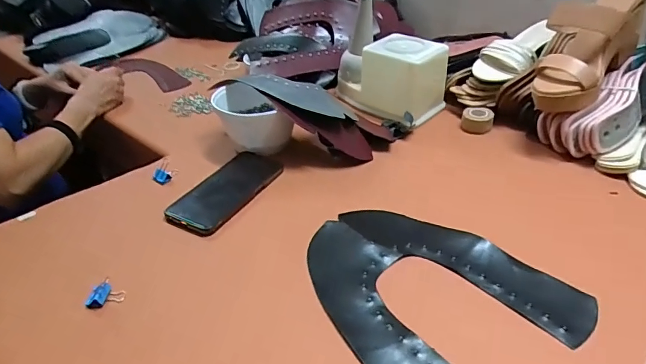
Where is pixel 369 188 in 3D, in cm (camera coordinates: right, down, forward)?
(6.6, 0.9, 62.7)

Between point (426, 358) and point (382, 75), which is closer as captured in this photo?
point (426, 358)

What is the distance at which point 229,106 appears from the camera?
72.6 centimetres

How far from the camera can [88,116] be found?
960mm

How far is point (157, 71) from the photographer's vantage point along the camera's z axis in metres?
1.153

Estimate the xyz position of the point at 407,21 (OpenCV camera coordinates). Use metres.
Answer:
(0.210, -0.399, 1.102)

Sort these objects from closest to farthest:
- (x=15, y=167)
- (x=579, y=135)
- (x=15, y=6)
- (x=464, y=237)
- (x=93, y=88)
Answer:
(x=464, y=237) < (x=579, y=135) < (x=15, y=167) < (x=93, y=88) < (x=15, y=6)

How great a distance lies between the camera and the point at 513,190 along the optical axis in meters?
0.605

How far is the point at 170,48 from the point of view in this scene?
4.232ft

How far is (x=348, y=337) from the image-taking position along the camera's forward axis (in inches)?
15.72

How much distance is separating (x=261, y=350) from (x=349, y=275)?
0.199m

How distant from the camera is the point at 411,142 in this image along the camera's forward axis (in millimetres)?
701

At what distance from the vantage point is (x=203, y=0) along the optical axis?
126.5 cm

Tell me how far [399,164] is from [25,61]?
1.285 meters

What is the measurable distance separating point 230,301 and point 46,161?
519 mm

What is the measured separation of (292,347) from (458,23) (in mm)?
825

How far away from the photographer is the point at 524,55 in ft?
2.341

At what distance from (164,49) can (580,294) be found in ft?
3.988

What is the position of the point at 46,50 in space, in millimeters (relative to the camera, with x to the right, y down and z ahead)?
(-730, -347, 1184)

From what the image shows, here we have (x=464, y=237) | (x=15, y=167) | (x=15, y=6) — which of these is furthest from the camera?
(x=15, y=6)

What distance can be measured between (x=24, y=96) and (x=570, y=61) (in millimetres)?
1170

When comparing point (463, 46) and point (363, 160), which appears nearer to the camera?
point (363, 160)
